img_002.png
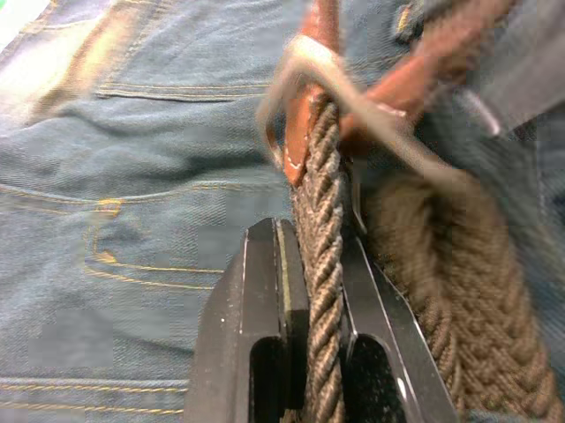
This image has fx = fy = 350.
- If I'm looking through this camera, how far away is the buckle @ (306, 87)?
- ~2.6 inches
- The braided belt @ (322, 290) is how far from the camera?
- ~2.4 inches
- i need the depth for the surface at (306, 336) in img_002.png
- ~2.4 inches
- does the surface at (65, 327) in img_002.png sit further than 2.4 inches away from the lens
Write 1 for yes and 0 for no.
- 1
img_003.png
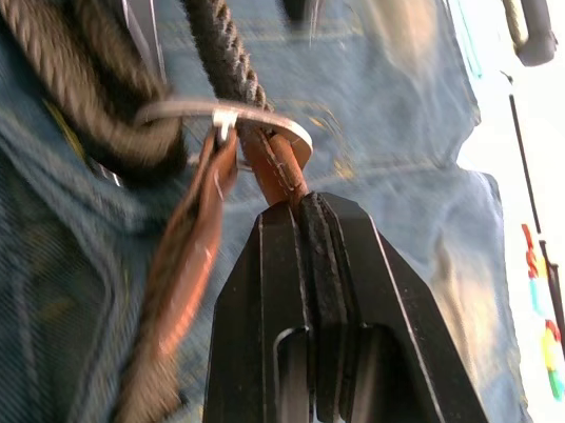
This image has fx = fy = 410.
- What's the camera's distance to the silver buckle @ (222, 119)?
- ~3.7 inches
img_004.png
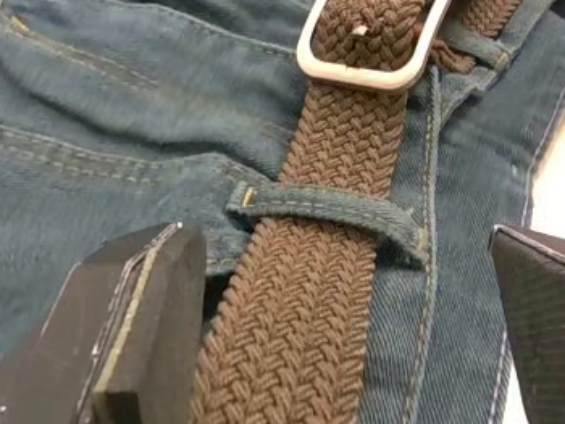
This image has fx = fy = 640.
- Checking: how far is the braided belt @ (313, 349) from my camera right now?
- ~5.5 inches
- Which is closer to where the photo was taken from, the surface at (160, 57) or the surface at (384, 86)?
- The surface at (384, 86)
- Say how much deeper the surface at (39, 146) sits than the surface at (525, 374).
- ~4.3 inches
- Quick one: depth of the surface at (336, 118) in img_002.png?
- ~2.5 inches
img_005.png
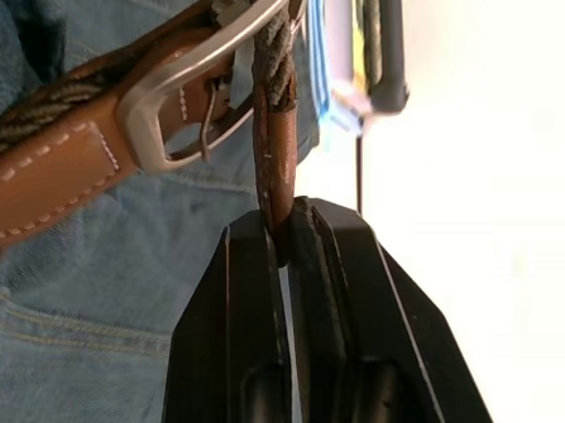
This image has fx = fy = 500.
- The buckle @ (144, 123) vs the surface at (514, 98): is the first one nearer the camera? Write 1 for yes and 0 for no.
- 1
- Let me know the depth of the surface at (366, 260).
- ~2.8 inches
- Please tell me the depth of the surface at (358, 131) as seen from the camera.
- ~26.7 inches
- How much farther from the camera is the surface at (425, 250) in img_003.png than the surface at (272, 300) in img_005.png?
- 8.5 inches
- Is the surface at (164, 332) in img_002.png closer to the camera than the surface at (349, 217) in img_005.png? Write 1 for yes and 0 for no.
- 0
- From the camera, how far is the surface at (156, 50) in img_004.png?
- ~9.2 inches
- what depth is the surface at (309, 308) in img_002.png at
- ~2.4 inches
